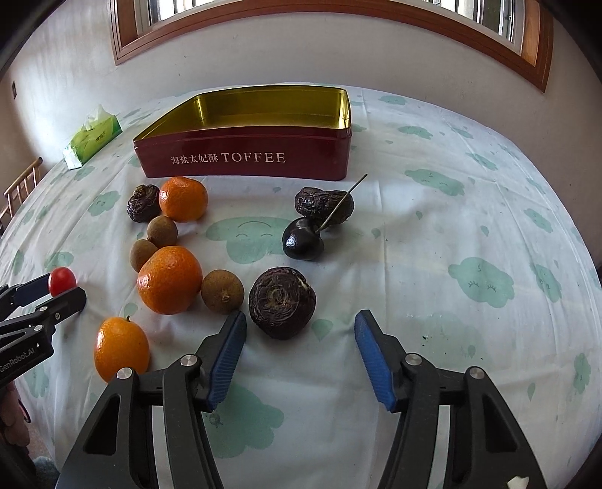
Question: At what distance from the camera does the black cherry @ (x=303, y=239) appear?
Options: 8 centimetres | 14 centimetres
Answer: 14 centimetres

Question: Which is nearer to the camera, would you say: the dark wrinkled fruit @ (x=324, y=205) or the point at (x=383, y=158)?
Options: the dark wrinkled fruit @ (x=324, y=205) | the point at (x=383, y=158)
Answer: the dark wrinkled fruit @ (x=324, y=205)

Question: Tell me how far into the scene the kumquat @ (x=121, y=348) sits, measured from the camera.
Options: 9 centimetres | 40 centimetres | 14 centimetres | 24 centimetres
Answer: 9 centimetres

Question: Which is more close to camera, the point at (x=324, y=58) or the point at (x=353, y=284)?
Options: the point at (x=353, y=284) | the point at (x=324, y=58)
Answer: the point at (x=353, y=284)

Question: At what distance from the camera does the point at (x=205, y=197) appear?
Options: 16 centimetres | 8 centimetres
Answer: 16 centimetres

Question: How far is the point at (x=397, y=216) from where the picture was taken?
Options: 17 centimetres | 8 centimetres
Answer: 17 centimetres

